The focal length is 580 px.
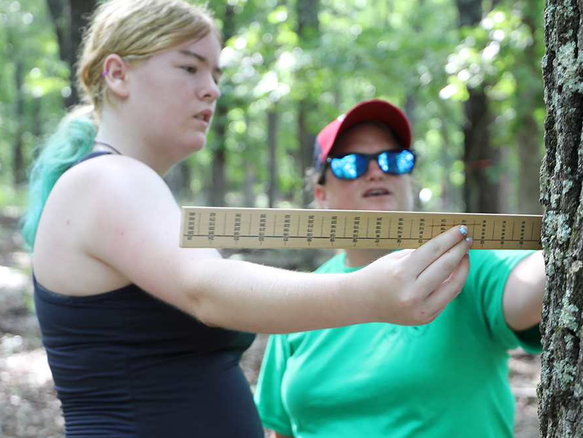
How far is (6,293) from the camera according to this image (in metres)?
8.54

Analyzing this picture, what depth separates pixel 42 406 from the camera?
15.5ft

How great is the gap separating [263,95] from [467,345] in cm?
627

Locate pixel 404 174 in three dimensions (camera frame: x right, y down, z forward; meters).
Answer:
(0.41, -0.16, 2.13)

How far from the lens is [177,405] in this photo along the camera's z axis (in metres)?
1.65

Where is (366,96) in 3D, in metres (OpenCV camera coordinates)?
(2.13, -3.46, 16.55)

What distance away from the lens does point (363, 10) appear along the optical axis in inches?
969

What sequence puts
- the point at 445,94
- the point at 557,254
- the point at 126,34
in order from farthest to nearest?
the point at 445,94 > the point at 126,34 > the point at 557,254

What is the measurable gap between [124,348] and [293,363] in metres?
0.61

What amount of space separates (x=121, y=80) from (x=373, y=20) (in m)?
22.5

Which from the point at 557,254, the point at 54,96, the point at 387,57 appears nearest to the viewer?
the point at 557,254

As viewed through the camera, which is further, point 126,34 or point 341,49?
point 341,49

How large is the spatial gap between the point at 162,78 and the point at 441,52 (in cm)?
589

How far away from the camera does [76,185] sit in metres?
1.52

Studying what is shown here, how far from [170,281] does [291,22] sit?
380 inches

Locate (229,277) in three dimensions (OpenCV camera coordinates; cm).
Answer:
(-13, 12, 122)

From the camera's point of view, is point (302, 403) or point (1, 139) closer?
point (302, 403)

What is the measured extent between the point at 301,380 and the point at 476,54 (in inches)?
201

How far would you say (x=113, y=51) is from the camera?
1790 mm

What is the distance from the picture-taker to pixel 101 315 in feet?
5.20

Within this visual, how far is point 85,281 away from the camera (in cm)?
157

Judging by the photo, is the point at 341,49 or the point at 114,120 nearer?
the point at 114,120

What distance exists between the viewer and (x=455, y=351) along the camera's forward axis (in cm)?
170
